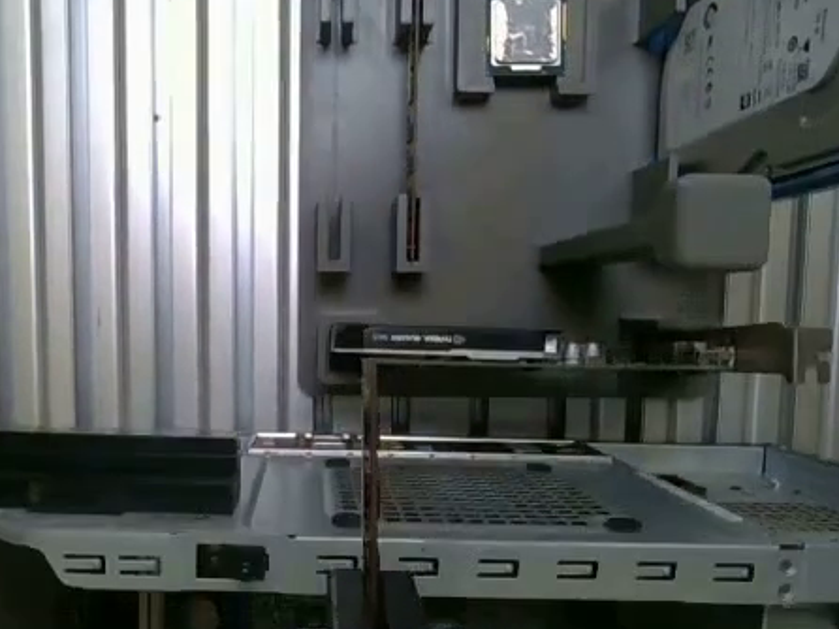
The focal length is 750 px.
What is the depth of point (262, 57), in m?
0.351
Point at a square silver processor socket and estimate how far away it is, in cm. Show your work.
Position in the image: (523, 19)
Opposite edges: (488, 34), (561, 34)
Span in pixels = 561 - 488 = 73 px
True span: about 3.3 cm
Distance from the camera = focal length * true span / span in pixels = 750 * 3.3 / 73 = 33.9 cm
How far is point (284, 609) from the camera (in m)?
0.368
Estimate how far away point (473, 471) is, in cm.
29.8
